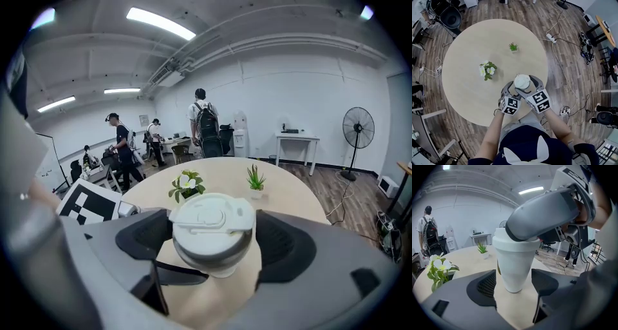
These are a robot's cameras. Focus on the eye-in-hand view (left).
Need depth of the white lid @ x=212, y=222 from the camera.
0.08 m.

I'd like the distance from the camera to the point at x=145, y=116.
3.94 m.

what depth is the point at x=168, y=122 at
3.93 m.

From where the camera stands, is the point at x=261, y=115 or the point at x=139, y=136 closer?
The point at x=261, y=115.

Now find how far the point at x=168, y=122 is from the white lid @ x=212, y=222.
4.64 m.

